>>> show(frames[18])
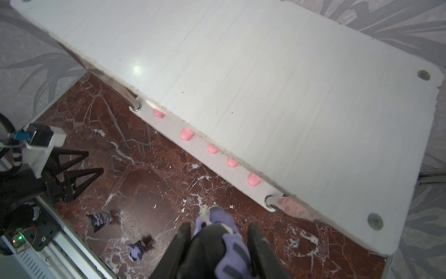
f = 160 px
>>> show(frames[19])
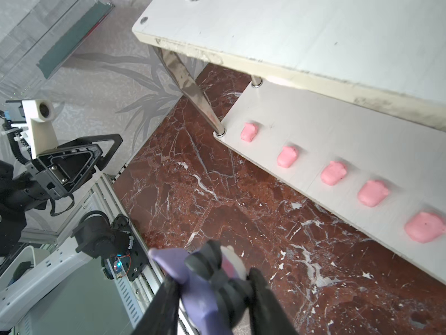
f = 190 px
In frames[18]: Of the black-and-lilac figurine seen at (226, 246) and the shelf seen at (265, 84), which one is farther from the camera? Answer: the shelf
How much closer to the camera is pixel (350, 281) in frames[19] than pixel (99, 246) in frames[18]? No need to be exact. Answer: 0.09 meters
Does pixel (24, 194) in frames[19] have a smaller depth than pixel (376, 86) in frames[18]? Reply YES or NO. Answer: NO
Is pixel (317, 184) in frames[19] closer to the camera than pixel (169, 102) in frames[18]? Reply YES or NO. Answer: NO
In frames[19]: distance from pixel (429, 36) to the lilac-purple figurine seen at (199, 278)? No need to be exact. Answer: about 0.16 meters
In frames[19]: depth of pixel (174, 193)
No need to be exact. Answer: about 0.57 meters
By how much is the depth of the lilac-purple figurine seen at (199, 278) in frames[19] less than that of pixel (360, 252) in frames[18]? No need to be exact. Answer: 0.34 meters
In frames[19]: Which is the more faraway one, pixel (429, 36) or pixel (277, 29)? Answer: pixel (277, 29)
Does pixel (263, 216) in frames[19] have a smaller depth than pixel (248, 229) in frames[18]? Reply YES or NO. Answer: NO
